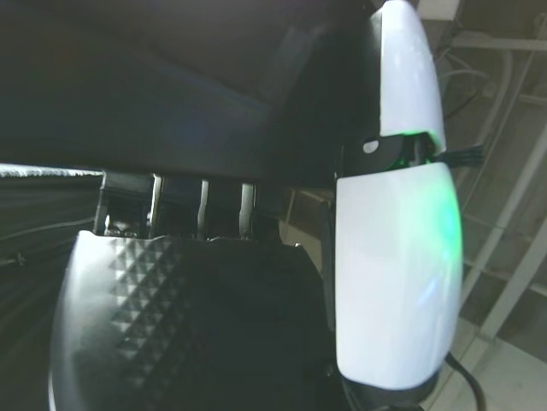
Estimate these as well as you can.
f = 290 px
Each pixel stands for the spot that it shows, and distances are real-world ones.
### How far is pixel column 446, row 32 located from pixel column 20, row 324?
242 cm

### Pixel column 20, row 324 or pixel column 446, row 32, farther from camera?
pixel column 446, row 32

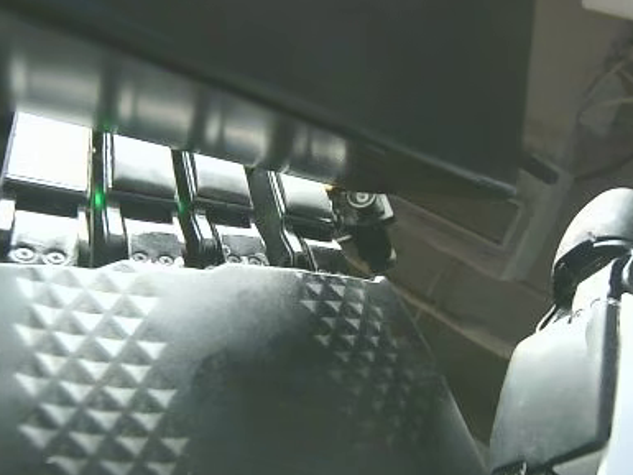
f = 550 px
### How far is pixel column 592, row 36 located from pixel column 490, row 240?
94 cm

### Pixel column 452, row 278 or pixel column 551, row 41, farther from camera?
pixel column 452, row 278

